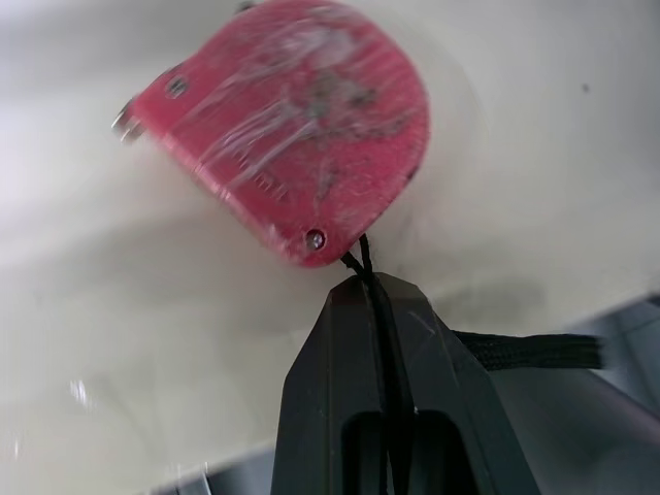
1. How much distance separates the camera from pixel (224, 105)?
0.085 meters
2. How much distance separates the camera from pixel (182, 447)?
0.091 meters
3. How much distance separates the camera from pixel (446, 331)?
0.073 meters
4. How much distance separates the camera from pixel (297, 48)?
0.089 meters
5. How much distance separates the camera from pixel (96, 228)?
0.097 meters
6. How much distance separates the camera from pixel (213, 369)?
0.094 meters
